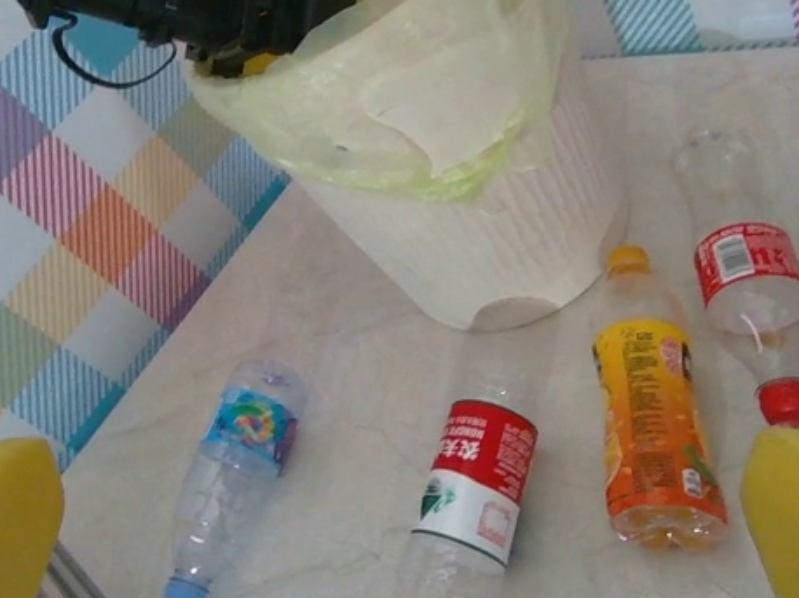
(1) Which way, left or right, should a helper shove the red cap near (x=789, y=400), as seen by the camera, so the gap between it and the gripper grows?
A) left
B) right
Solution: B) right
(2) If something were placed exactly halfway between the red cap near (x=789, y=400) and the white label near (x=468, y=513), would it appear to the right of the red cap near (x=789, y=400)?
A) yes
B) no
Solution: B) no
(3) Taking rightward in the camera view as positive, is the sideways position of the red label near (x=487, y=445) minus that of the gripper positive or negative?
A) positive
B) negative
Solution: A) positive
